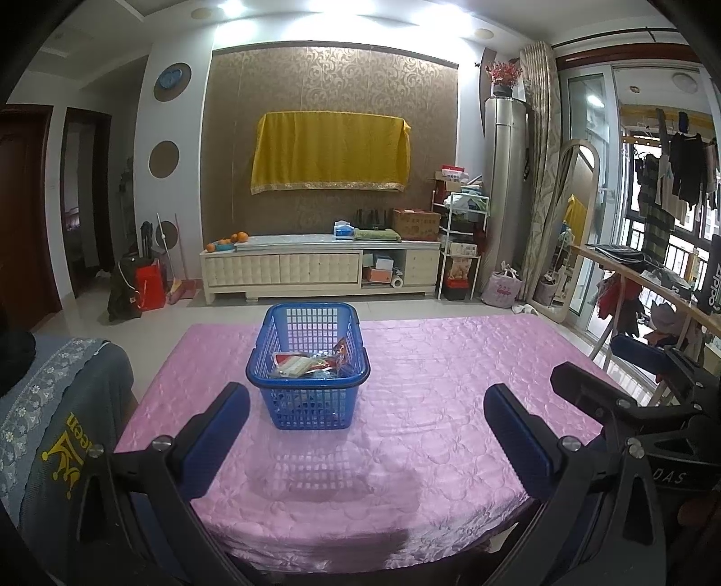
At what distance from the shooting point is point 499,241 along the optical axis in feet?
6.33

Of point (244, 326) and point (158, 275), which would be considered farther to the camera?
point (158, 275)

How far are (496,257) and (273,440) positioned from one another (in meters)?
2.06

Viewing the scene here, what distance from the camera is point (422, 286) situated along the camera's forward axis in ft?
6.76

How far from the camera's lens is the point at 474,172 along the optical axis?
2066mm

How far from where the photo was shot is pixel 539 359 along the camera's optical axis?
62.6 centimetres

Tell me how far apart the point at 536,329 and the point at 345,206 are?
167.3 cm

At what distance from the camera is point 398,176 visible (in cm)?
194.7

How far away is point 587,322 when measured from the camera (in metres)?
1.60

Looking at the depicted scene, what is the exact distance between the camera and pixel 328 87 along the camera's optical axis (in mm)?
1610

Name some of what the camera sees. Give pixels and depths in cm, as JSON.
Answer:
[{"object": "bench", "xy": [428, 405], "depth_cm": 49.0}]

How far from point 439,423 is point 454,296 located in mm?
1716

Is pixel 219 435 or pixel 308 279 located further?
pixel 308 279

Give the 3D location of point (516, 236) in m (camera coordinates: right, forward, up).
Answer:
(1.224, 1.949, 0.532)

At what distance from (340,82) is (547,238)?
2073 millimetres

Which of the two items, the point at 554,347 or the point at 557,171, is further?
the point at 557,171

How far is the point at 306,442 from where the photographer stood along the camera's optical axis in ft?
1.29

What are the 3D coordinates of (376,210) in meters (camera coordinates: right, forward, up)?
(0.089, 2.086, 0.718)
